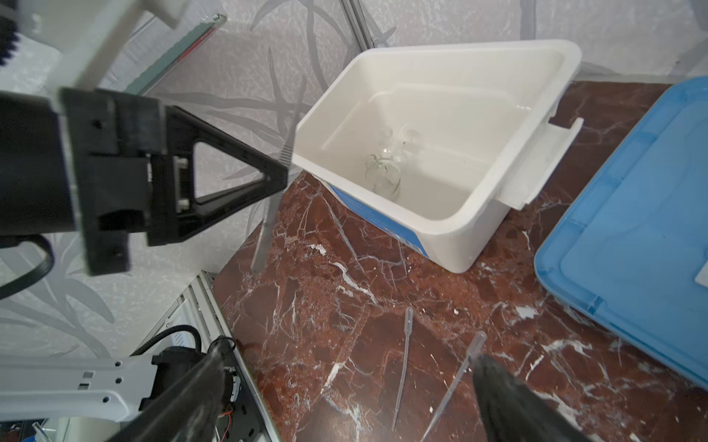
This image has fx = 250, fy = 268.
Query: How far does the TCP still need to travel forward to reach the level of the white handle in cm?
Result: 17.0 centimetres
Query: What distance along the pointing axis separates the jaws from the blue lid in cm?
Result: 17.1 centimetres
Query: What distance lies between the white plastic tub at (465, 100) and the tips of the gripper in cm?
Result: 39.3 centimetres
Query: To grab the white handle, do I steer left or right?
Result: right
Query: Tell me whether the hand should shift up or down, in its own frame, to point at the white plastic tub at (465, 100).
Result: up
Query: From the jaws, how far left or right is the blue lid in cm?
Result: right 31.6 centimetres
